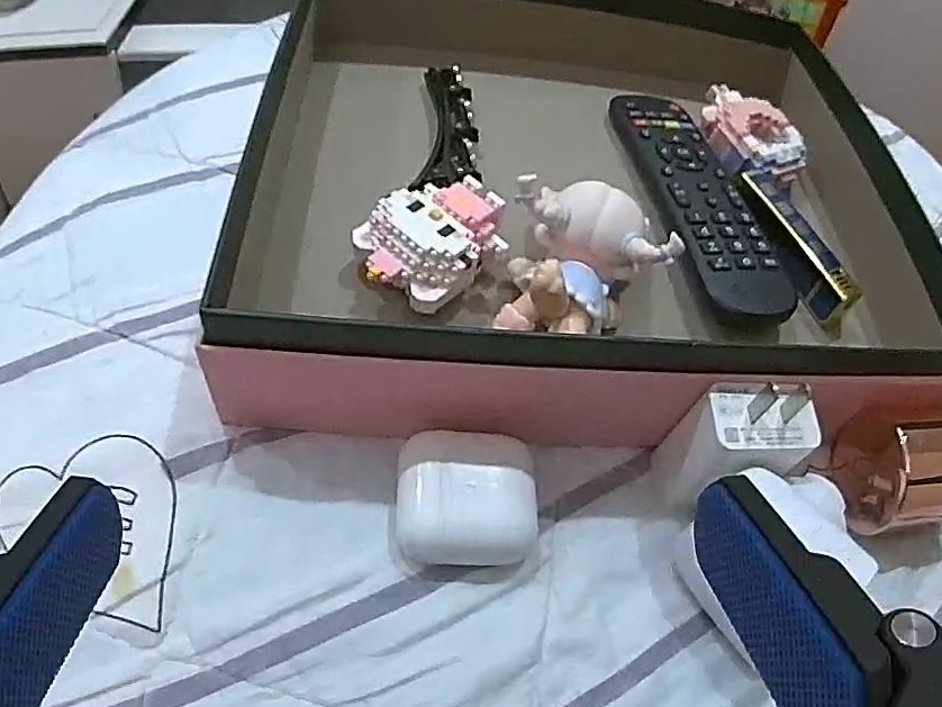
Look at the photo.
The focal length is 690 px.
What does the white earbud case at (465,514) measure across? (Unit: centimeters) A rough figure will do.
Approximately 4 cm.
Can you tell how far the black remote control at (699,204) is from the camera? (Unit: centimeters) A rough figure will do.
That's 28 cm.
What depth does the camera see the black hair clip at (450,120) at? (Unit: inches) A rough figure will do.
Maybe 12 in.
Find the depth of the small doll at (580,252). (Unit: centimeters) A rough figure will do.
24 cm or so.
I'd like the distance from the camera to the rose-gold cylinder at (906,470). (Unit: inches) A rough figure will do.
7 in.
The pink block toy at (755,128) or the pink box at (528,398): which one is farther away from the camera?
I'd go with the pink block toy.
